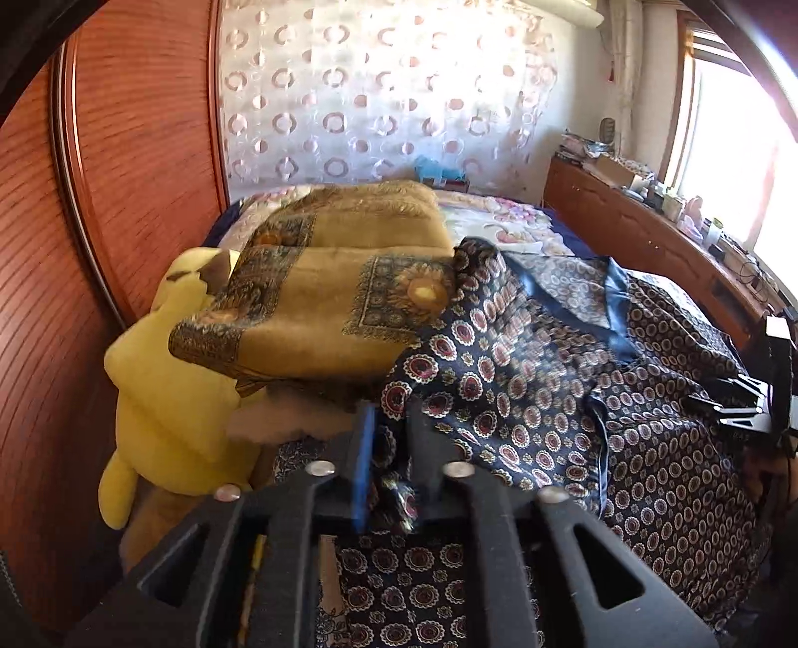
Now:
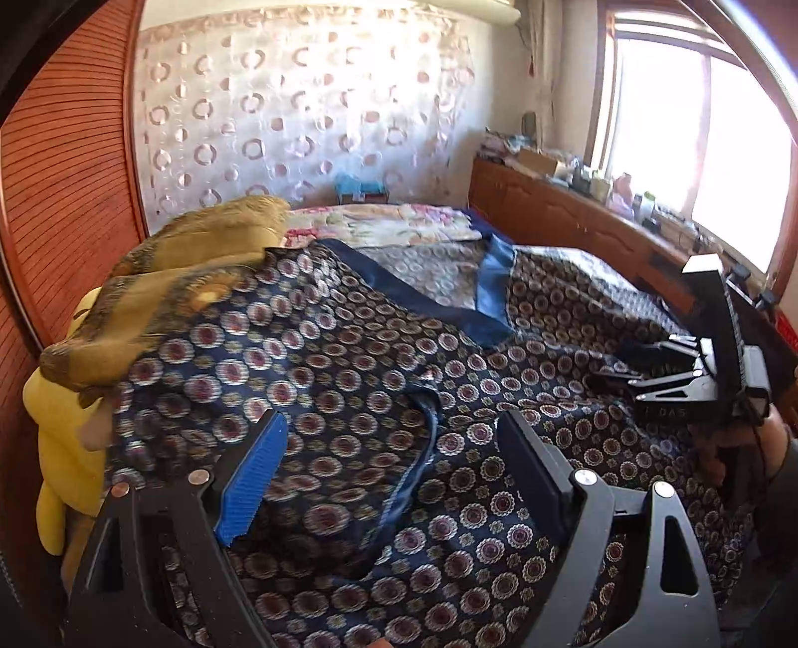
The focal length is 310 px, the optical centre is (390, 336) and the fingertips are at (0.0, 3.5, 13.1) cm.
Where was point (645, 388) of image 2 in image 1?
[725, 414]
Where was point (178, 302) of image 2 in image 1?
[391, 293]
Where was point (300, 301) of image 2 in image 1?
[507, 299]
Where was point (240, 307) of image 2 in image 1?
[478, 304]
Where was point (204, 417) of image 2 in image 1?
[466, 415]
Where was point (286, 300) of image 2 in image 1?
[500, 297]
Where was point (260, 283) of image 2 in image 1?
[480, 281]
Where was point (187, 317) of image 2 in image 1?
[410, 312]
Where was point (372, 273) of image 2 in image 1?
[526, 281]
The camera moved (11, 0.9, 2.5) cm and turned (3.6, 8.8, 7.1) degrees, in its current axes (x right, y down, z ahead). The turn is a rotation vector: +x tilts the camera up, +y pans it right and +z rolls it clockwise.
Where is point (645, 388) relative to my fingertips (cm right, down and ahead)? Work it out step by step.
In image 1: (725, 414)
Lens distortion: too large to triangulate
Depth by eye ≈ 17.8 cm
Right of the camera ≈ 20.0 cm
Down from the camera ≈ 4.1 cm
Offset = (right, down, depth) - fingertips = (20.0, 4.1, 17.8) - (0.0, 3.5, 13.1) = (20.0, 0.6, 4.7) cm
Would the fingertips close on that exact spot? no
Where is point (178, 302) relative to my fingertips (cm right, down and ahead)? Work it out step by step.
In image 1: (391, 293)
Lens distortion: too large to triangulate
Depth by eye ≈ 16.7 cm
Right of the camera ≈ -13.9 cm
Down from the camera ≈ -2.2 cm
Offset = (right, down, depth) - fingertips = (-13.9, -2.2, 16.7) - (0.0, 3.5, 13.1) = (-13.9, -5.7, 3.6) cm
Would the fingertips close on that exact spot? no
